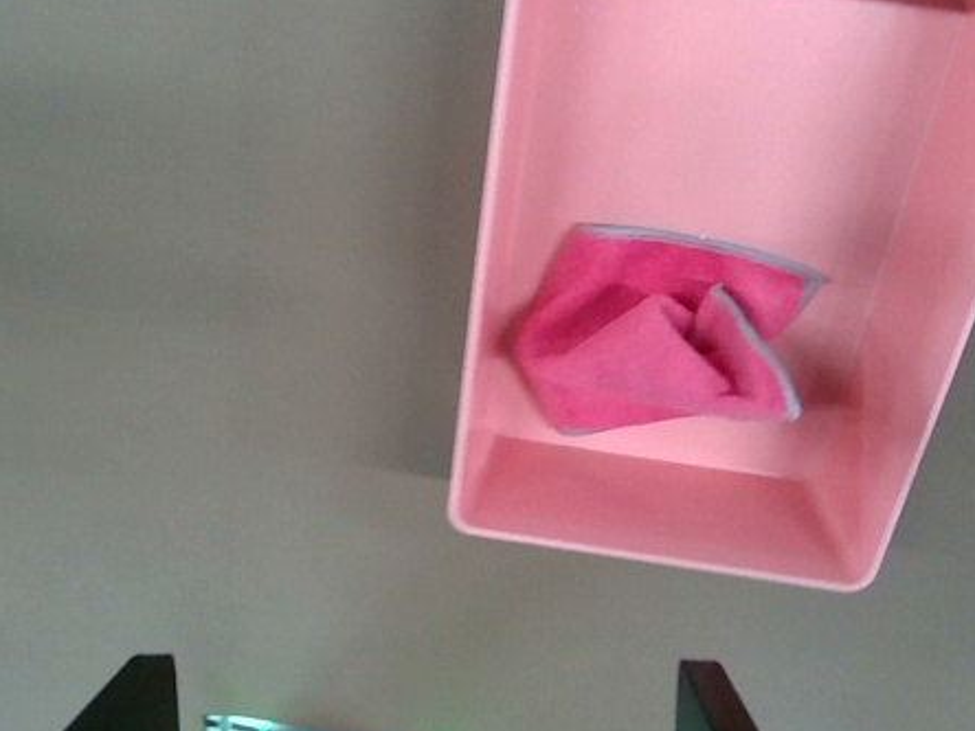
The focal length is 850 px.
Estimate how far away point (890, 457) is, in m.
0.464
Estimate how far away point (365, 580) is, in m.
0.630
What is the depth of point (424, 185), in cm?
50.6
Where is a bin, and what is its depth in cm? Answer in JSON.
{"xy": [664, 523], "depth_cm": 50.5}
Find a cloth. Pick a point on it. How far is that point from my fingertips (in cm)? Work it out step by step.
Where the fingertips would meet: pixel (437, 679), depth ~ 16.4 cm
Cloth: pixel (653, 356), depth ~ 45.1 cm
Ahead = object depth - fingertip depth = 45.1 - 16.4 = 28.7 cm
Right of the fingertips ~ 9.6 cm
Down from the fingertips ~ -6.7 cm
Straight-line distance = sqrt(ahead**2 + right**2 + down**2) = sqrt(28.7**2 + 9.6**2 + (-6.7)**2) = 31.0 cm
